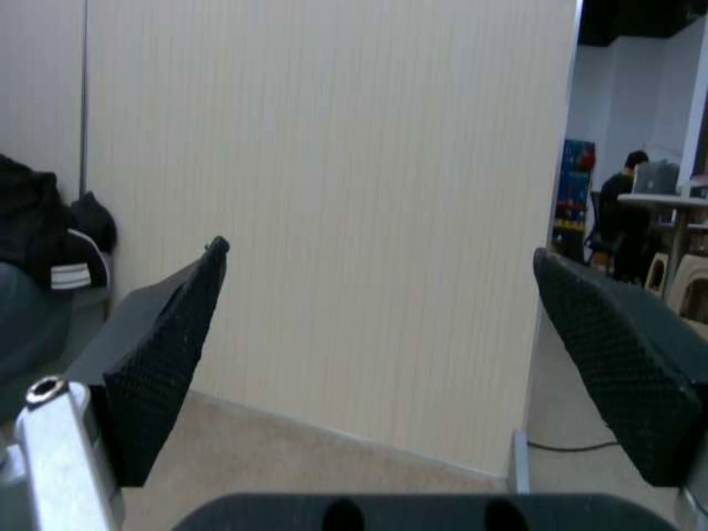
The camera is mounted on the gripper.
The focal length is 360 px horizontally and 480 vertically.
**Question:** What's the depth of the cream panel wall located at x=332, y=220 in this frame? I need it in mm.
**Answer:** Around 962 mm

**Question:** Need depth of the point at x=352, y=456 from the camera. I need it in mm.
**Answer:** Around 936 mm

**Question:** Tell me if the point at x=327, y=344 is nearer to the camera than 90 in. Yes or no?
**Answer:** Yes

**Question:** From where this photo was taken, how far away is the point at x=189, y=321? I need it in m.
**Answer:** Around 0.095 m

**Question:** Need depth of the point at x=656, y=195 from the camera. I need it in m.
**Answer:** Around 2.373 m

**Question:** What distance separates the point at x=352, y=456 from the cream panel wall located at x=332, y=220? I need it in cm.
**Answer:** Around 46.1 cm

